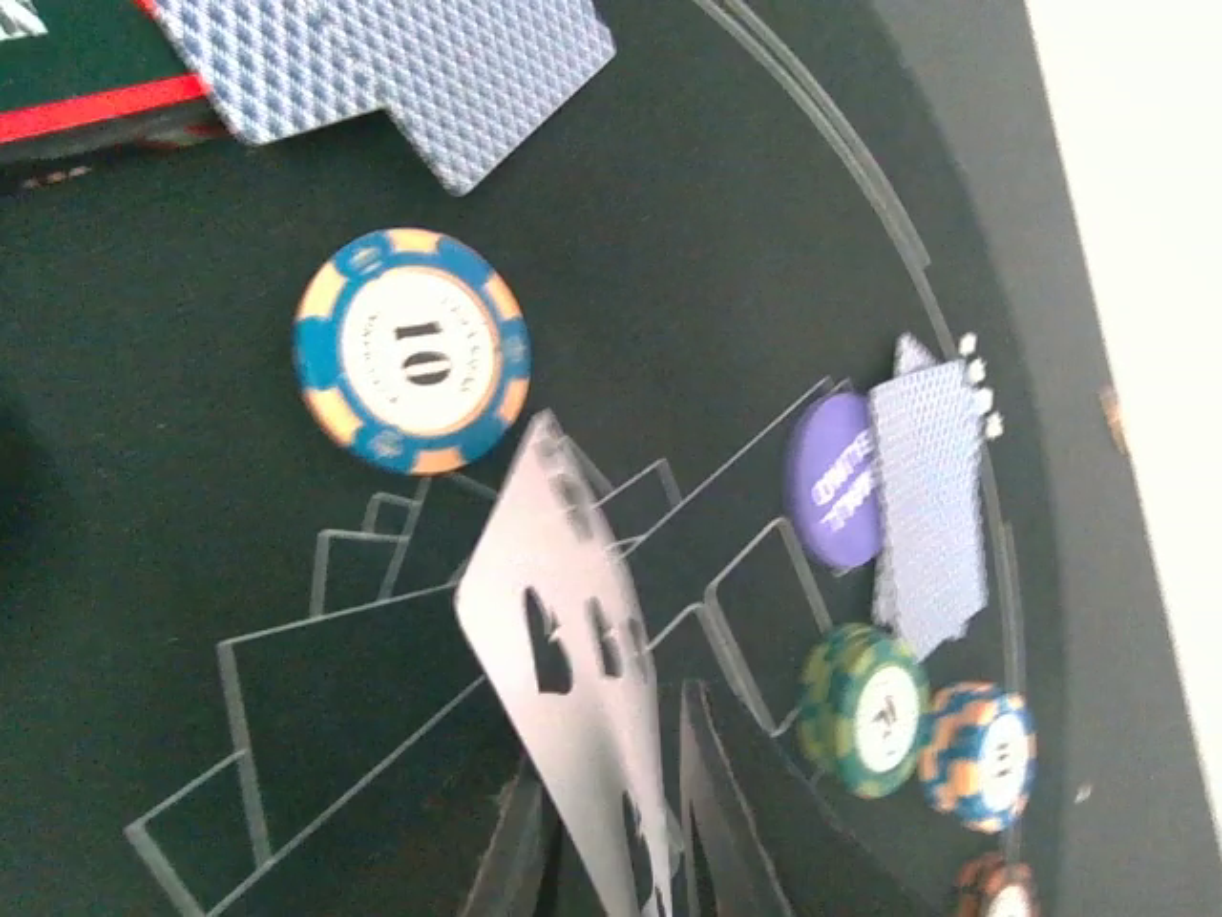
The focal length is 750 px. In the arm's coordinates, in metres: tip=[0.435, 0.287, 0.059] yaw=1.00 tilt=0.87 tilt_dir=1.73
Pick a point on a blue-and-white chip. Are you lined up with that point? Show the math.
Blue-and-white chip: pixel (409, 333)
Spot straight below the gripper: (624, 721)
Error right in the image ≈ -0.012 m
Error up in the image ≈ 0.055 m
Image right, in the arm's axes = (cos(yaw), sin(yaw)) = (cos(1.00), sin(1.00)) = (0.540, 0.841)
Image up, in the arm's axes = (-sin(yaw), cos(yaw)) = (-0.841, 0.540)
Move = error right × image right + error up × image up = -0.012 × (0.540, 0.841) + 0.055 × (-0.841, 0.540) = (-0.053, 0.020) m
New position = tip + move = (0.435, 0.287) + (-0.053, 0.020) = (0.382, 0.307) m
Length of the move = √((-0.053)² + 0.020²) = 0.057 m
Lined up (within 0.02 m)? 0.057 ≥ 0.02, so no
